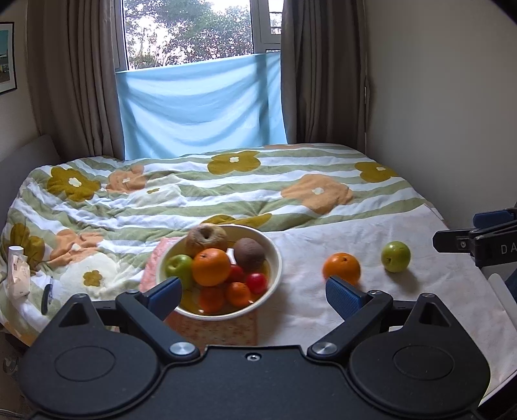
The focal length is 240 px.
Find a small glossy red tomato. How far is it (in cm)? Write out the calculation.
Pixel: (255, 280)
Endpoints: (245, 283), (267, 283)
Size in the image = 267 - 245 = 22 px
True size ≈ 3.1 cm
Distance = focal length * true size / size in the image = 240 * 3.1 / 22 = 33.8 cm
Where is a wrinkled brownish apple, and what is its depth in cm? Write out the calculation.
Pixel: (207, 235)
Endpoints: (185, 242), (226, 235)
Size in the image = sqrt((226 - 185)^2 + (242 - 235)^2) = 42 px
True size ≈ 6.7 cm
Distance = focal length * true size / size in the image = 240 * 6.7 / 42 = 38.3 cm
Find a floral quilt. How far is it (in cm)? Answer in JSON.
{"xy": [89, 220], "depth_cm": 87.0}
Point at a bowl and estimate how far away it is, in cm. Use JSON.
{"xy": [236, 232], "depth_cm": 43.7}
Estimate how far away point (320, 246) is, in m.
0.429
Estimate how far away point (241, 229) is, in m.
0.433
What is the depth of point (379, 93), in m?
1.156
